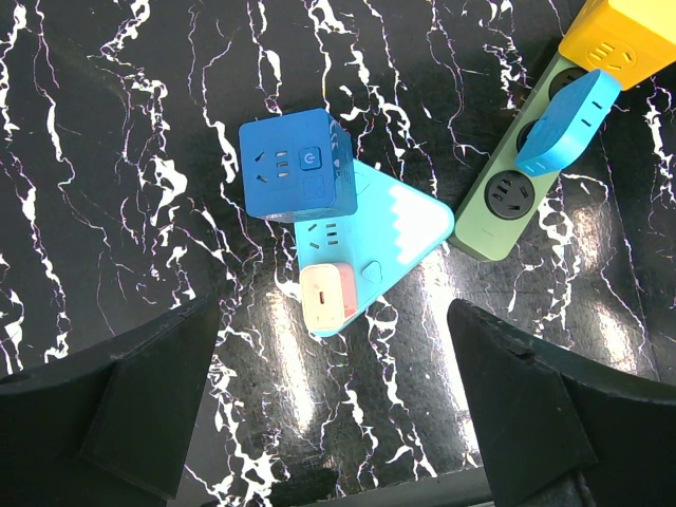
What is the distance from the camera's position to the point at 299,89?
341 millimetres

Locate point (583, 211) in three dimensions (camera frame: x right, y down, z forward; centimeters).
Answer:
(19.6, -3.7, 32.9)

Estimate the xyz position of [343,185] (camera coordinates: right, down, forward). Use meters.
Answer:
(0.003, -0.046, 0.263)

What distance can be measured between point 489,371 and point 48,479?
0.329 ft

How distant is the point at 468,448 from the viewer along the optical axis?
33.2cm

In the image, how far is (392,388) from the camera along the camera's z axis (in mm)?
335

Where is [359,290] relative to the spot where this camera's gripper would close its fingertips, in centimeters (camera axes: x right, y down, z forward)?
(1.7, 0.5, 15.1)

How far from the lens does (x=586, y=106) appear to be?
24.1 centimetres

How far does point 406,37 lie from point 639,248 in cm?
25.5

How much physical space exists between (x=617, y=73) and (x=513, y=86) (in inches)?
2.83

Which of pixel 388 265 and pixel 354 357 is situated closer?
pixel 388 265

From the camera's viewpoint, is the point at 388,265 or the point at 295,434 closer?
the point at 388,265

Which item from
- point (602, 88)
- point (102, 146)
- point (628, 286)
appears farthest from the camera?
point (102, 146)

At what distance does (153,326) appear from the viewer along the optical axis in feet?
0.358

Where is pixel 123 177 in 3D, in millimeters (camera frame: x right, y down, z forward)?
(-184, -67, 347)

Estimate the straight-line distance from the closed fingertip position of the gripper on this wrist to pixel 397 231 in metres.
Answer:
0.155

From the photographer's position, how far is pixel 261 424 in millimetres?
340

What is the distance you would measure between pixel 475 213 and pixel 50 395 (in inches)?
11.28

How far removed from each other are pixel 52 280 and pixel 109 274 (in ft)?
0.168

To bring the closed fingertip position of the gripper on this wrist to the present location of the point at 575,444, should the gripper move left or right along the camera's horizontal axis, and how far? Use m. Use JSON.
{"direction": "right", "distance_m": 0.044}

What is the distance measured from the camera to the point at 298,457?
1.111ft

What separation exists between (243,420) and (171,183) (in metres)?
0.207

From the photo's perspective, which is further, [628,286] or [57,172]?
[57,172]

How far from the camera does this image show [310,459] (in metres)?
0.338

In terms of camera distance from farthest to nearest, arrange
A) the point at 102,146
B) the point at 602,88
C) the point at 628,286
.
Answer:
the point at 102,146
the point at 628,286
the point at 602,88

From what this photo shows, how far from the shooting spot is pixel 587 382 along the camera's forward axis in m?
0.076

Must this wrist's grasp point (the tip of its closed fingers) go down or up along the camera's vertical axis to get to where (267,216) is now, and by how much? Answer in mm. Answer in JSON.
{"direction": "up", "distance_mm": 45}
